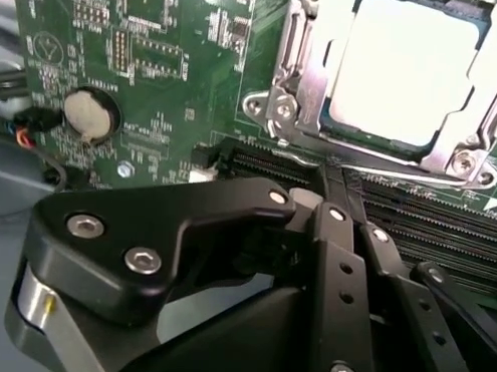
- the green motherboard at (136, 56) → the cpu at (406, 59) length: 4.0 in
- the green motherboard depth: 6.0 in
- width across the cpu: 1.7 in
